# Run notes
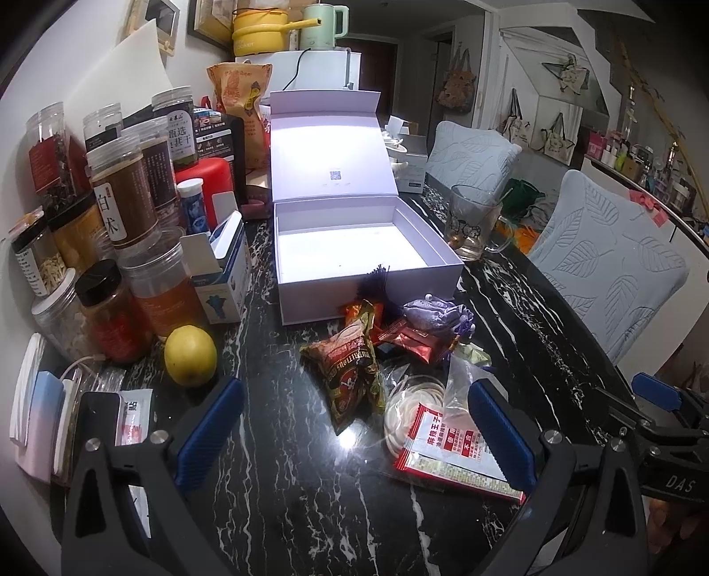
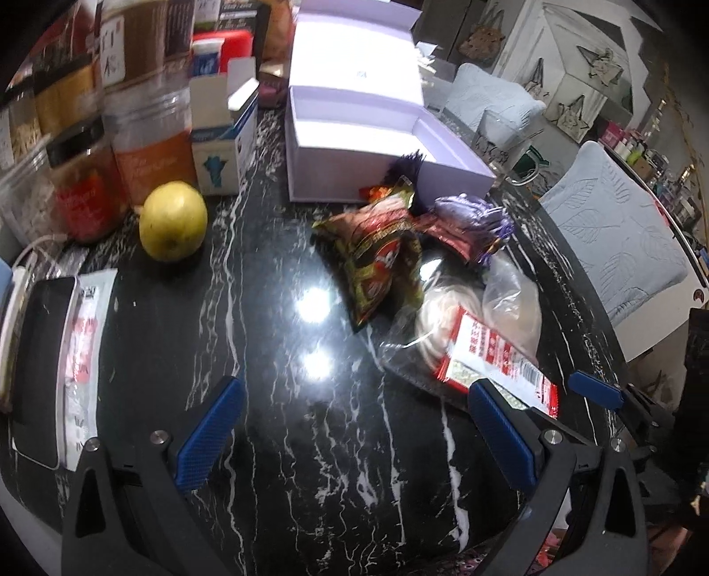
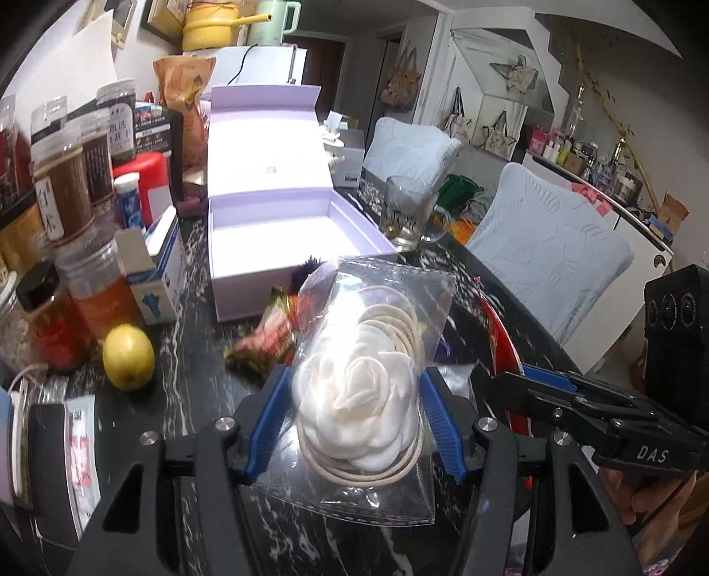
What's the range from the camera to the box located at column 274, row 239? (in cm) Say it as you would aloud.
forty-one centimetres
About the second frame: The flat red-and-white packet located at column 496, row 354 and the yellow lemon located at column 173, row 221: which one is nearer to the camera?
the yellow lemon
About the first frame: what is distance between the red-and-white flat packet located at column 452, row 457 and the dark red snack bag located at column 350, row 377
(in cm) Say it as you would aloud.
eleven centimetres
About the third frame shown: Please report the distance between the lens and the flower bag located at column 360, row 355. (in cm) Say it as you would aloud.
eleven centimetres
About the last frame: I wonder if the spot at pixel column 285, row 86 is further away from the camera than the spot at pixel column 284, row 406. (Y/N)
Y
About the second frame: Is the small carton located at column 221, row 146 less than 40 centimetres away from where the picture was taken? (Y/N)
Y
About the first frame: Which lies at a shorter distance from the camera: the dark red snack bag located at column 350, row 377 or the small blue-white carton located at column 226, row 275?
the dark red snack bag
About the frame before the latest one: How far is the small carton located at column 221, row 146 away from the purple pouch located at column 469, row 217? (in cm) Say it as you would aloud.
twenty-two centimetres
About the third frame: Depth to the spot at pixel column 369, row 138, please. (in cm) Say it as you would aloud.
two hundred eighty-eight centimetres
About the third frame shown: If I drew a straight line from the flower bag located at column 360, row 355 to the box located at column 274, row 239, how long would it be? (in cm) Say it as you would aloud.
thirty-five centimetres
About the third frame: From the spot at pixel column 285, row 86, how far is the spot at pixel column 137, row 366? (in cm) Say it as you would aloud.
fifty-four centimetres
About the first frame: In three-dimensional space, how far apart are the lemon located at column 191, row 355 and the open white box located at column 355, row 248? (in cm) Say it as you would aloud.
twenty-nine centimetres
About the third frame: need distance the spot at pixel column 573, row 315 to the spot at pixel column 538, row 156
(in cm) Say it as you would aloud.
one hundred forty-five centimetres
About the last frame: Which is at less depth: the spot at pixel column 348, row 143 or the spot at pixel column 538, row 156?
the spot at pixel column 348, row 143
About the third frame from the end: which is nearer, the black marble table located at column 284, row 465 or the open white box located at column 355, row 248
the black marble table
